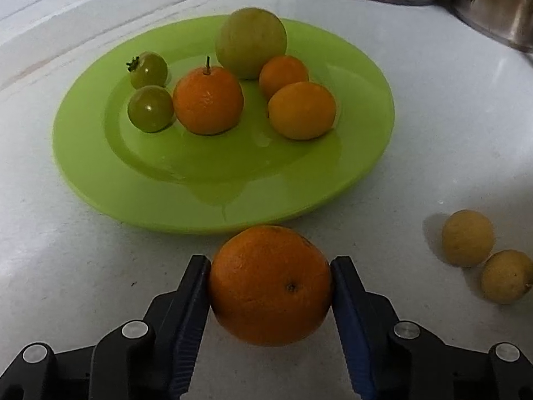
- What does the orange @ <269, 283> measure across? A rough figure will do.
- Approx. 38 mm
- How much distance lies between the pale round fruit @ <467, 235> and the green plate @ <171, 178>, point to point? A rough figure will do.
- Approx. 148 mm
